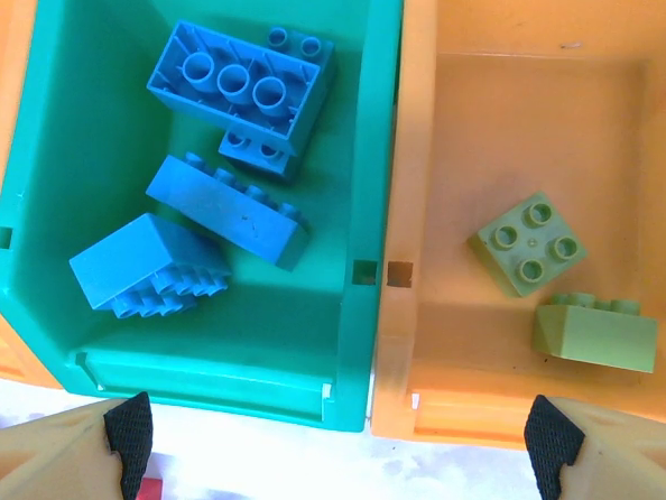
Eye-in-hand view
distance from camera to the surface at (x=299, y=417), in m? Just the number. 0.162
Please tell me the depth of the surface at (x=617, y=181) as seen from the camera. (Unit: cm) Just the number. 19.0
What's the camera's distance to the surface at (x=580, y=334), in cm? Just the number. 15.5
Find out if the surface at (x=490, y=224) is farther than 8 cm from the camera Yes
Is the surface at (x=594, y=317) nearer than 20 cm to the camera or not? Yes
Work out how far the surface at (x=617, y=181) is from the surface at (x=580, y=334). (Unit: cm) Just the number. 7.8
